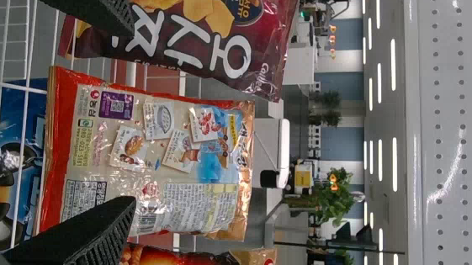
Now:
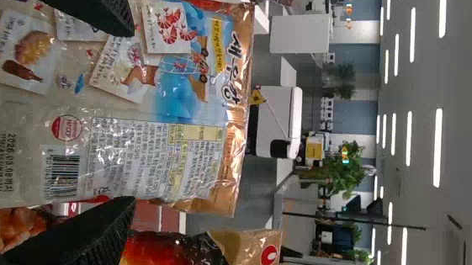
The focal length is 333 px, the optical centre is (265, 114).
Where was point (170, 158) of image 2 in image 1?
[206, 205]
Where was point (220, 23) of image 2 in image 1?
[234, 117]
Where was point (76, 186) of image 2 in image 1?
[153, 224]
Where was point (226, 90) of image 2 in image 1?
[238, 159]
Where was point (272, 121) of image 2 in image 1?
[261, 152]
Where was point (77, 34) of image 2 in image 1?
[156, 135]
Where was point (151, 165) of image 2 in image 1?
[196, 210]
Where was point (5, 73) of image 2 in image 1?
[120, 161]
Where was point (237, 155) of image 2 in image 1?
[246, 200]
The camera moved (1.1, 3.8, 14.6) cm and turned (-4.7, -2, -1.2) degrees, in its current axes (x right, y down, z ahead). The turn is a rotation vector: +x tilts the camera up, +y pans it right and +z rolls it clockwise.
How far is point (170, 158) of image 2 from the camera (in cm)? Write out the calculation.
Same point in image 1: (206, 205)
Lens distortion: small
With the camera's turn undone = (206, 205) rotated by (4.7, 2, 1.2) degrees = (217, 175)
Disparity in x = 217 - 170 = 47 px
Pixels from centre = 217 - 265 = -48 px
Depth = (focal length × move right - pixels from centre × move ahead) / disparity = (333 × 1.1 - (-48) × 14.6) / 47 = (366.3 - (-700.8)) / 47 = 1067.1 / 47 = 22.7 cm
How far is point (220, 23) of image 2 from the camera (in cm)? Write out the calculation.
Same point in image 1: (234, 117)
Lens distortion: small
With the camera's turn undone = (234, 117) rotated by (4.7, 2, 1.2) degrees = (246, 89)
Disparity in y = 89 - 23 = 66 px
Pixels from centre = 89 - 114 = -25 px
Depth = (focal length × move down - pixels from centre × move ahead) / disparity = (333 × 3.8 - (-25) × 14.6) / 66 = (1265.4 - (-365)) / 66 = 1630.4 / 66 = 24.7 cm
